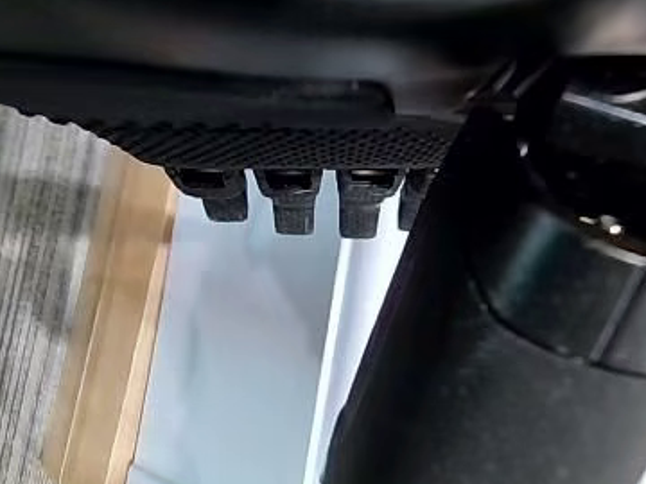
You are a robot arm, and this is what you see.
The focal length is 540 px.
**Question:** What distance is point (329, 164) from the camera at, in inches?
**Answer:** around 4.2 in

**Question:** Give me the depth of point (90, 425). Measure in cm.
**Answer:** around 53.4 cm

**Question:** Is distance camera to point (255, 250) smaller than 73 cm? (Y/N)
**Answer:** Y

